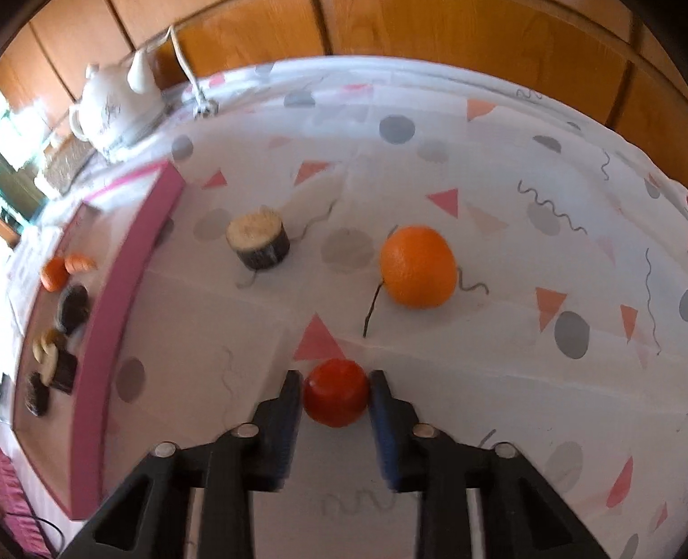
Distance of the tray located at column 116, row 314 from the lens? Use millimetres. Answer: 142 millimetres
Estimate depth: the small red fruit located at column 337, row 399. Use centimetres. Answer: 10.3 centimetres
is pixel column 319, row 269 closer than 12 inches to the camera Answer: yes
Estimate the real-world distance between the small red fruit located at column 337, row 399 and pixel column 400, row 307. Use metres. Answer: 0.061 metres
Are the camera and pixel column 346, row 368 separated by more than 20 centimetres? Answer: no
